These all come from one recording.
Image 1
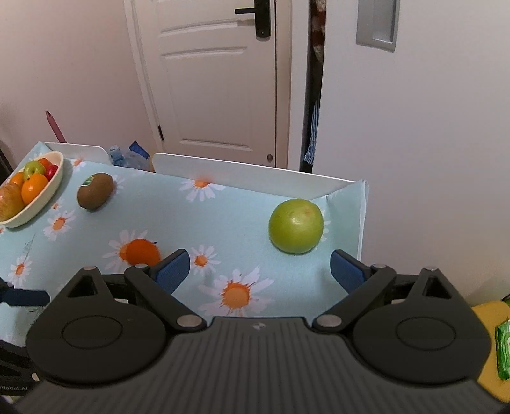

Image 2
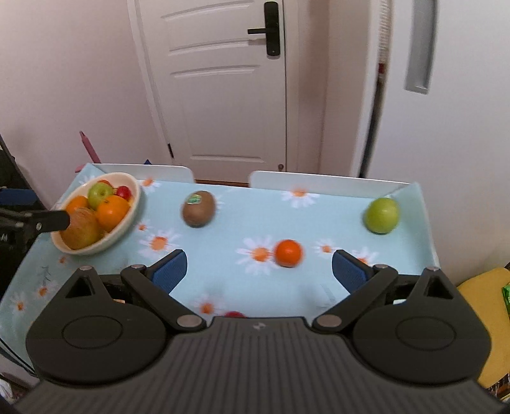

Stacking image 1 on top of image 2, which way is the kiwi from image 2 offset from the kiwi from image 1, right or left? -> Right.
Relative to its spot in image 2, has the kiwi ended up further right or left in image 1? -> Left.
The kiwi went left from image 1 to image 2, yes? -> No.
